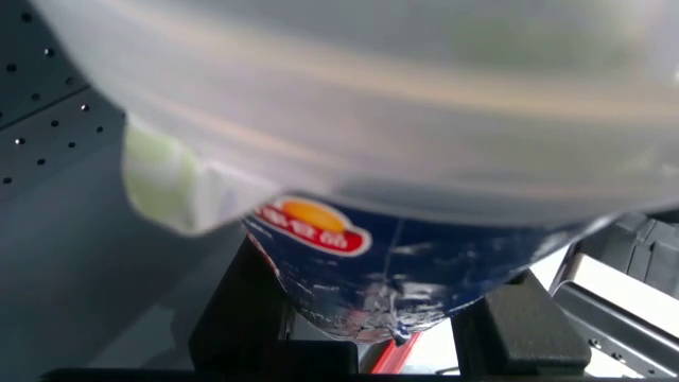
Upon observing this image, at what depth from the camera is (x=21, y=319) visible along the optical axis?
203mm

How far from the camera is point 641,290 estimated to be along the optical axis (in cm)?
36.2

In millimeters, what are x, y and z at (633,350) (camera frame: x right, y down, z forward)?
(300, 158, 348)

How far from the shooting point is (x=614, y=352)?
13.85 inches

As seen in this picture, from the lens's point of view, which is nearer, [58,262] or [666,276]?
[58,262]

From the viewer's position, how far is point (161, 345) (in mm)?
212

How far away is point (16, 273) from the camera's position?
21.3 centimetres

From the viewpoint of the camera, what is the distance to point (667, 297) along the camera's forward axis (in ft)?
1.177

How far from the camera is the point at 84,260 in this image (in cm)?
22.7

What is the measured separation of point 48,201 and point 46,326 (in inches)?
3.34

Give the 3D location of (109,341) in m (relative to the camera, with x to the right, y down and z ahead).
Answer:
(-0.139, 0.089, 0.208)

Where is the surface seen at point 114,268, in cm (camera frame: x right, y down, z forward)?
(-15.0, 4.9, 22.9)

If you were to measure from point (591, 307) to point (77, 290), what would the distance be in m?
0.462

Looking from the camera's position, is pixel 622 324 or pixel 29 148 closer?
pixel 29 148

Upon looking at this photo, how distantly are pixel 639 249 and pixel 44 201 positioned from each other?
568mm

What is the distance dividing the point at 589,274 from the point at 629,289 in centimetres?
3.9

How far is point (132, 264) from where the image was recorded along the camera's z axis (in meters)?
0.233

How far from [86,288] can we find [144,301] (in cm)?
3.7

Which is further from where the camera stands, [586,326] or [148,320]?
[586,326]

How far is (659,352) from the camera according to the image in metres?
0.341
